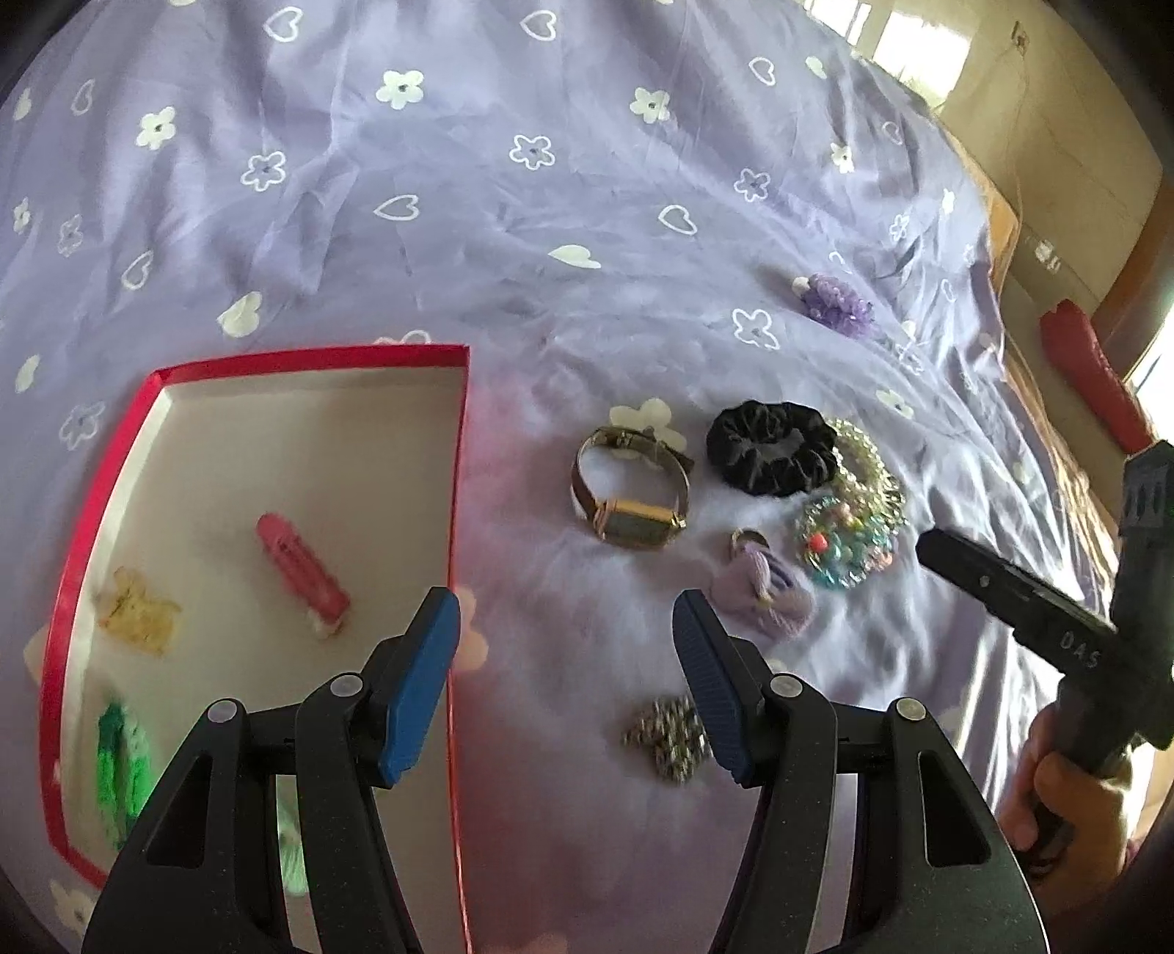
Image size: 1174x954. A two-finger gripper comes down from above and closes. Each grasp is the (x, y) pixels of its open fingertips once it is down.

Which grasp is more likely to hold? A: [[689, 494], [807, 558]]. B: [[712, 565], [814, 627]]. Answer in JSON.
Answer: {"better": "B", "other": "misses"}

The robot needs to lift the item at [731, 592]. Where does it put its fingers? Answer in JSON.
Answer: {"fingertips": [[687, 578], [827, 597]]}

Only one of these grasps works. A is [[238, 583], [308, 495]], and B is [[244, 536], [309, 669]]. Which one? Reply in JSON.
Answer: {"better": "A", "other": "slips"}

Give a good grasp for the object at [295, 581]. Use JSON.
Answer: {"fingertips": [[252, 575], [346, 544]]}

